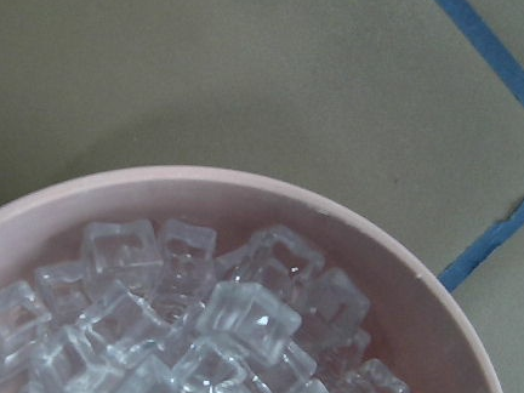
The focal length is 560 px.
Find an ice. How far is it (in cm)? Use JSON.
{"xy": [121, 254], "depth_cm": 19.6}
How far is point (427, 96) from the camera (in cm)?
24.8
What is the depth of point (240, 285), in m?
0.182
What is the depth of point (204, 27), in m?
0.239
